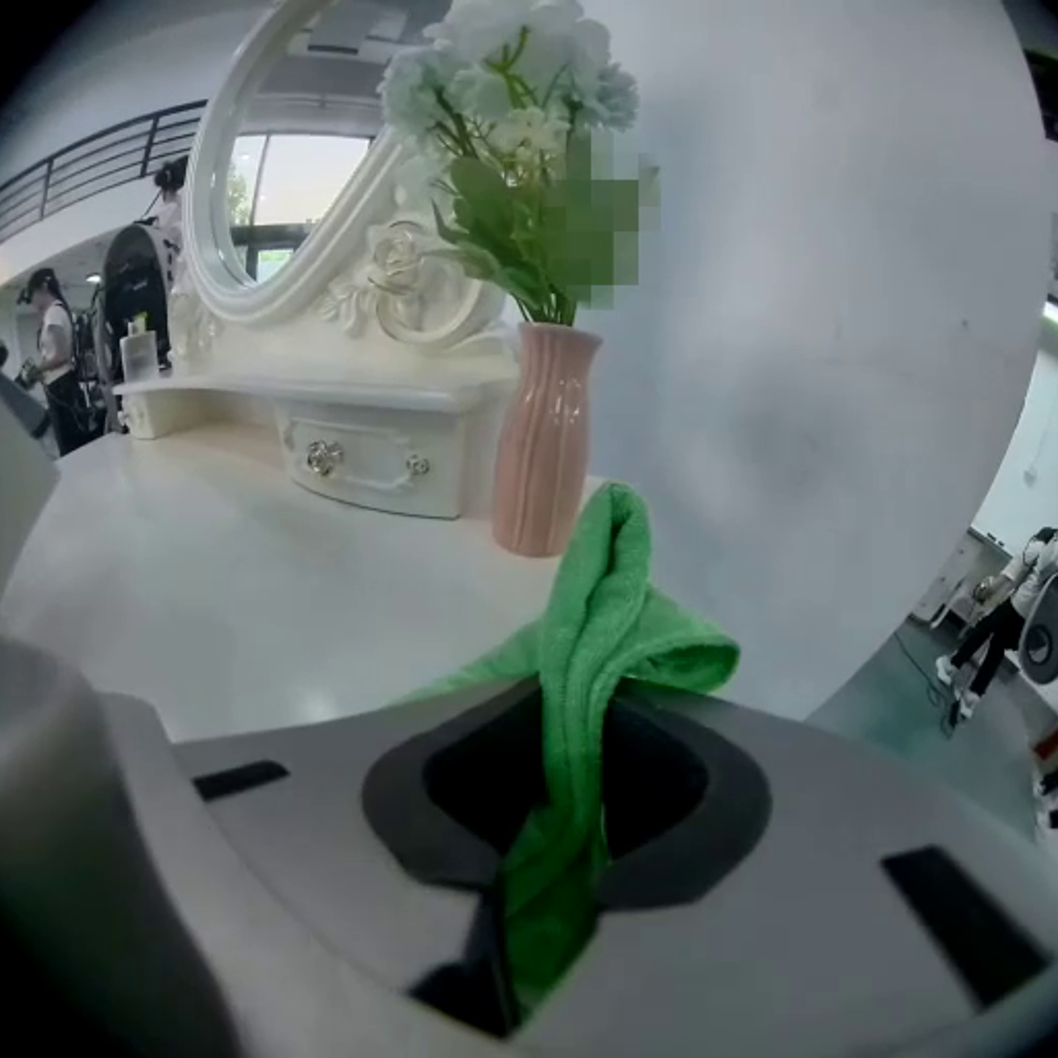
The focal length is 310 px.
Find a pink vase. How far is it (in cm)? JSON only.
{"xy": [544, 434], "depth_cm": 15.6}
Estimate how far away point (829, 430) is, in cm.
24.5
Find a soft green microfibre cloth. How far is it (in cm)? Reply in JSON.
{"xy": [608, 627], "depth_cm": 9.3}
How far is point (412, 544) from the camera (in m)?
0.180
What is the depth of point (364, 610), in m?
0.132
